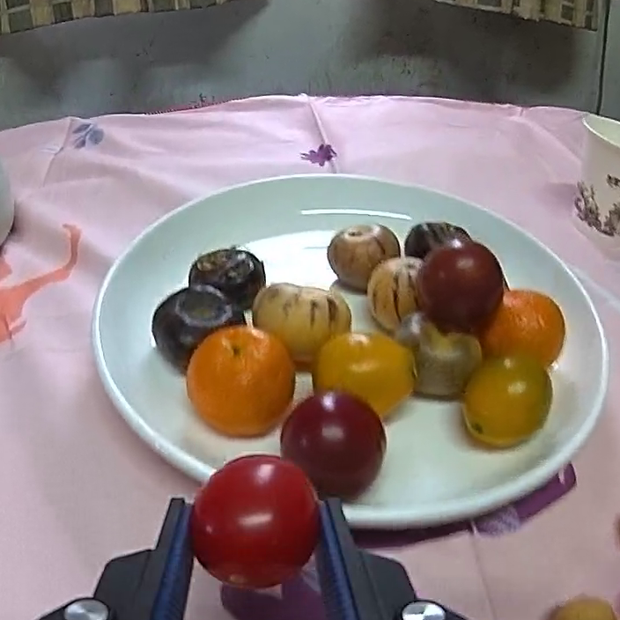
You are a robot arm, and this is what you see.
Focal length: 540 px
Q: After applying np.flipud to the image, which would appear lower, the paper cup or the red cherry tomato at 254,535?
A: the paper cup
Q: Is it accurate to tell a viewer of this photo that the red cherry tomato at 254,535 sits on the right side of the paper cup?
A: no
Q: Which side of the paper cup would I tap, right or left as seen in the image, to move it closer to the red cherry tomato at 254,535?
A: right
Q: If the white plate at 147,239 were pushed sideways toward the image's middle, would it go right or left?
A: right
